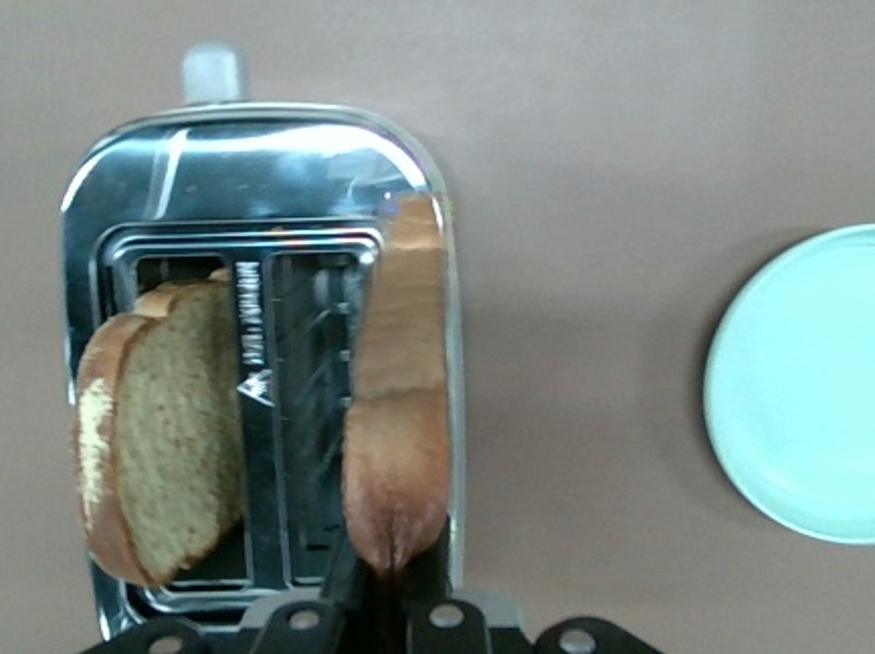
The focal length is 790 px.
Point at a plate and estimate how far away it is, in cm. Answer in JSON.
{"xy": [873, 368], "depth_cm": 48.3}
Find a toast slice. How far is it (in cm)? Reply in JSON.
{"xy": [156, 424], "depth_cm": 28.1}
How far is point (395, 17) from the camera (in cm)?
46.2
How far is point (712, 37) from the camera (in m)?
0.461
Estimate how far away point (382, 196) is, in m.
0.293
